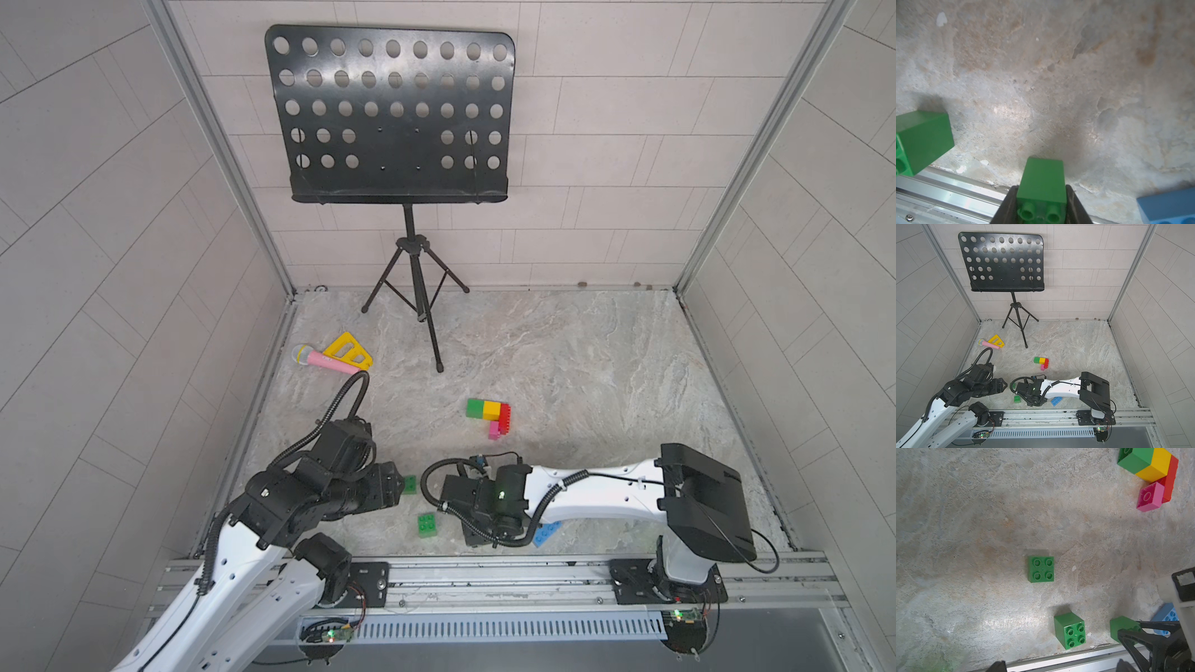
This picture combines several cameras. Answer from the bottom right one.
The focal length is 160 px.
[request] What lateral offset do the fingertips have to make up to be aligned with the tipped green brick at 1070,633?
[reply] Right 1.2 centimetres.
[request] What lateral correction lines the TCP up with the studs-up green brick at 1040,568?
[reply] Left 2.7 centimetres.
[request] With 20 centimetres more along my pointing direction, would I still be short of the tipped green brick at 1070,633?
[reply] Nope.
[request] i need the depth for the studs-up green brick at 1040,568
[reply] 20.6 centimetres.
